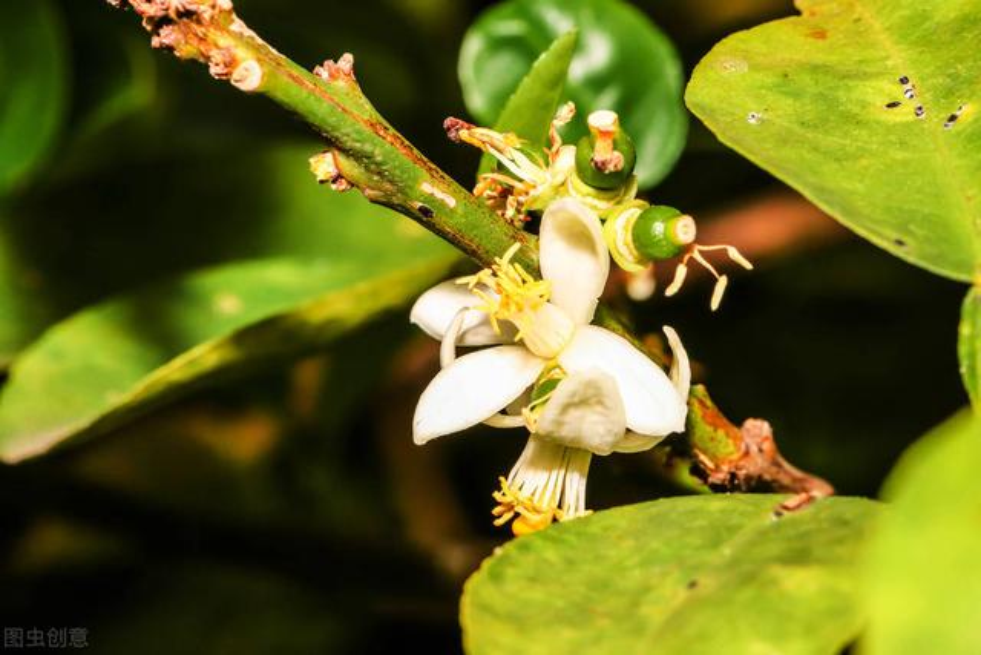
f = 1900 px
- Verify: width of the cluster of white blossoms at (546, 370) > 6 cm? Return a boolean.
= False
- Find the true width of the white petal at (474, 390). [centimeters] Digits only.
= 0.6
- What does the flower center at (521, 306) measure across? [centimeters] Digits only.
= 0.7
